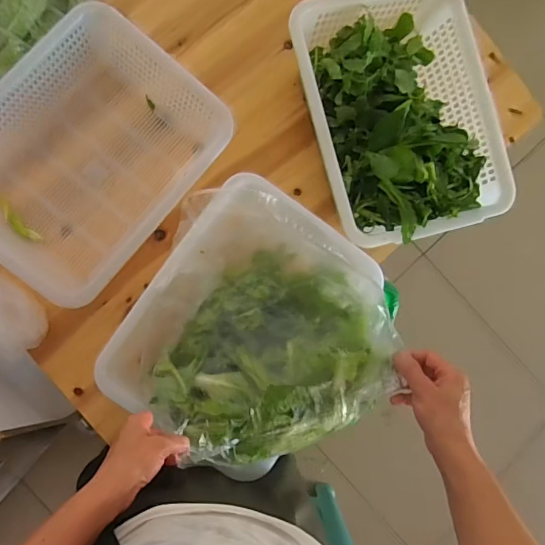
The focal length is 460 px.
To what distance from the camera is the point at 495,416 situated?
1.505m

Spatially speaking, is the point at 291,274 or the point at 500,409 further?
the point at 500,409

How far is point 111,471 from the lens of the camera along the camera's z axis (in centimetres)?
38.1

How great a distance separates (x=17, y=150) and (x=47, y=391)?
333 mm

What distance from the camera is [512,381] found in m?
1.460

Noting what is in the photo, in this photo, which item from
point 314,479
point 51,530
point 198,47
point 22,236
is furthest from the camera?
point 314,479

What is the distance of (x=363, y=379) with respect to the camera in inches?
19.97

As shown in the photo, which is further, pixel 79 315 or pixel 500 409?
pixel 500 409

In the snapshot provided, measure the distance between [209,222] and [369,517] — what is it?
39.26 inches

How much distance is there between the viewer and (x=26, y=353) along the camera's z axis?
59.0cm

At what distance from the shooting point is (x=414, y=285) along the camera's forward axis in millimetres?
1816

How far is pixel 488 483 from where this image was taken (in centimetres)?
40.7

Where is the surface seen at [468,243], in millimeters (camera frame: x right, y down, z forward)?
(700, -101, 1696)

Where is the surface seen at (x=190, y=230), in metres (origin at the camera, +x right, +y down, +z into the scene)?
(-0.100, -0.051, 0.552)

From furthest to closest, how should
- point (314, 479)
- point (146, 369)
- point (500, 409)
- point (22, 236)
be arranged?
point (500, 409), point (314, 479), point (22, 236), point (146, 369)

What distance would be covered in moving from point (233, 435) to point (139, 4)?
1.993 feet

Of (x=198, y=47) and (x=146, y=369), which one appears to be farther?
(x=198, y=47)

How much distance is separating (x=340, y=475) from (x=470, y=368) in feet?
2.193

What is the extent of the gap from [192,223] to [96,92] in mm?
251

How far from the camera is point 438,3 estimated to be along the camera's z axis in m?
0.664

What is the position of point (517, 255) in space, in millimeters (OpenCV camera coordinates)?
(800, -54, 1561)

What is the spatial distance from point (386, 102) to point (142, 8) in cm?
37.8

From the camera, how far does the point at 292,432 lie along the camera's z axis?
49.8 cm
